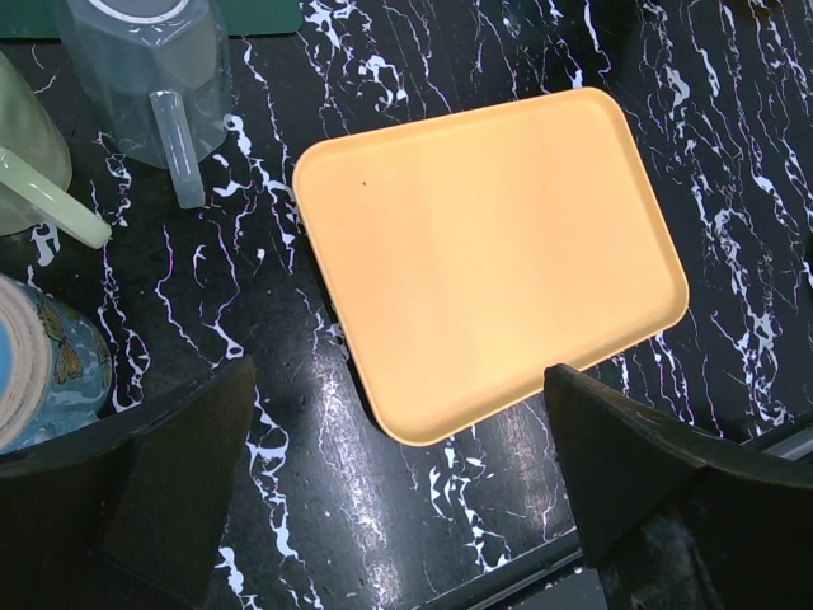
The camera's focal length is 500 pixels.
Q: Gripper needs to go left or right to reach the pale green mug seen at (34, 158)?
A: Left.
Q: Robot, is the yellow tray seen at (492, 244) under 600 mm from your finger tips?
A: Yes.
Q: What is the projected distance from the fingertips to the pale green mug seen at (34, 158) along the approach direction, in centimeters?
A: Roughly 13 cm.
